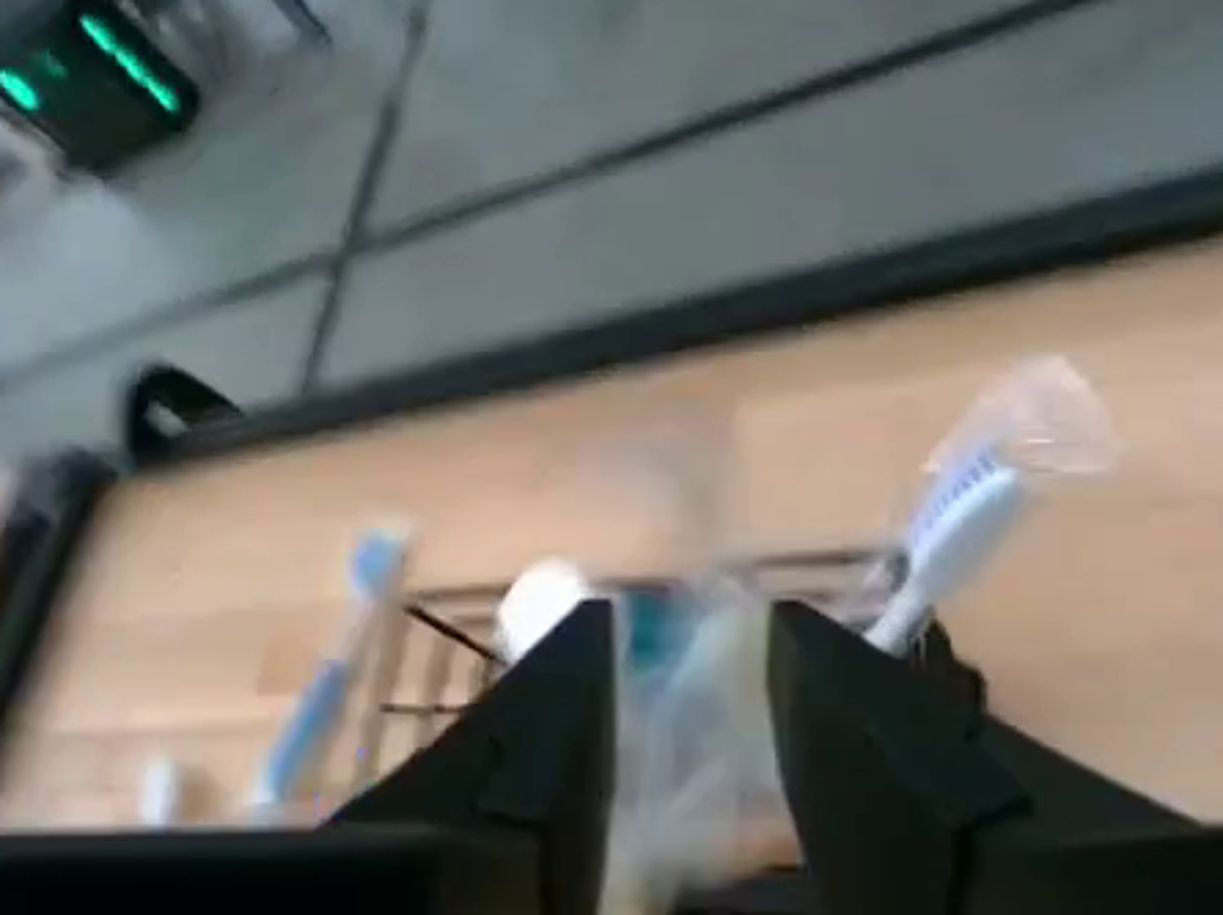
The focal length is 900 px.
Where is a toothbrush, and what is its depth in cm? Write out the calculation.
Pixel: (380, 553)
Edges: (276, 806), (392, 530)
Size in pixels = sqrt((392 - 276)**2 + (806 - 530)**2) = 299 px
Physical size ~ 13.3 cm
Depth = focal length * physical size / size in pixels = 900 * 13.3 / 299 = 40.0 cm
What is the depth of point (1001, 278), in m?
0.340
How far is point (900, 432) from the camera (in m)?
0.333
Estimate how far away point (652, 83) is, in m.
1.972
